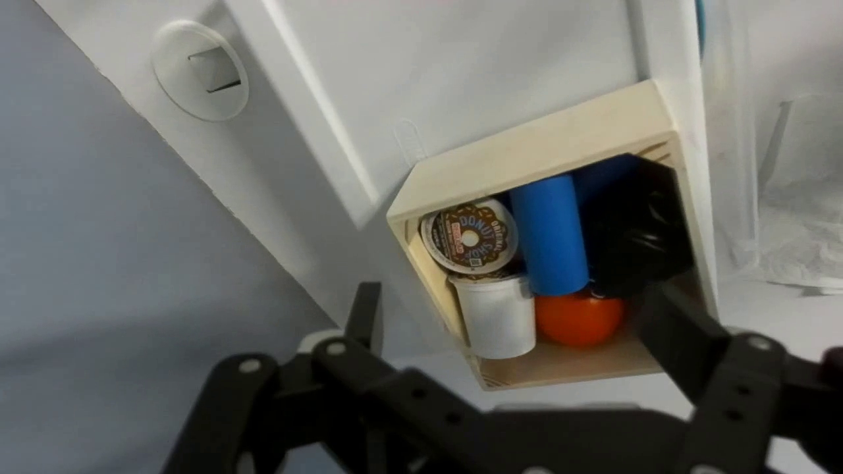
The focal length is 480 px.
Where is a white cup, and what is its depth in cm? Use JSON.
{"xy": [497, 319], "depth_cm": 25.2}
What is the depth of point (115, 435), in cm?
33.1
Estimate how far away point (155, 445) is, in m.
0.35
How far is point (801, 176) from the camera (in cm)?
36.0
